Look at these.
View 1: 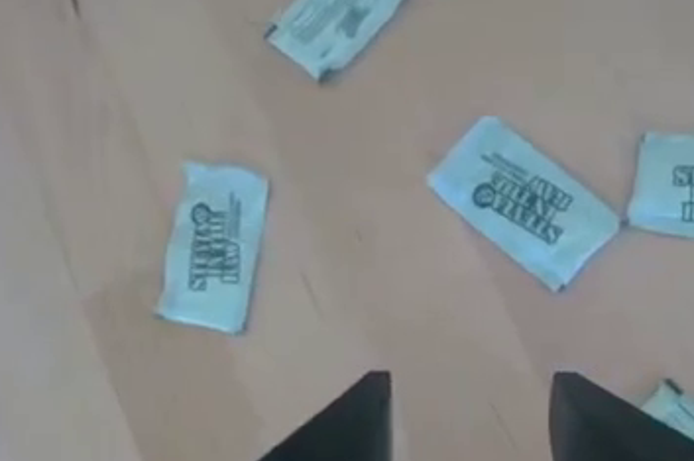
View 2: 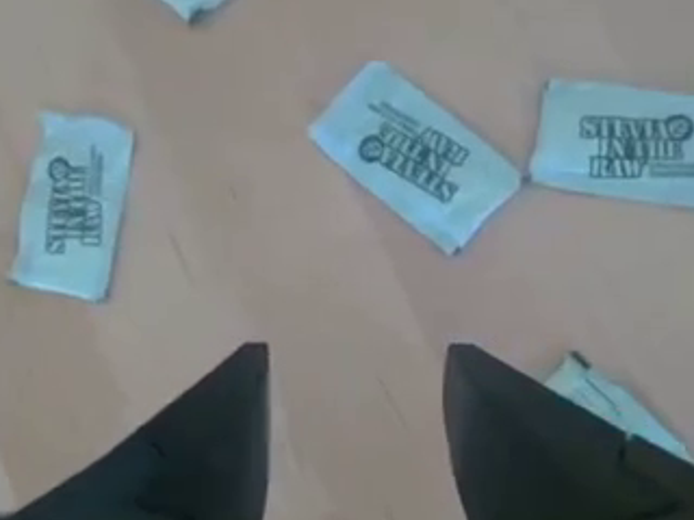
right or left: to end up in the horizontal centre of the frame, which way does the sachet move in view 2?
right
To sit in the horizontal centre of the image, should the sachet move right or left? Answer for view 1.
right
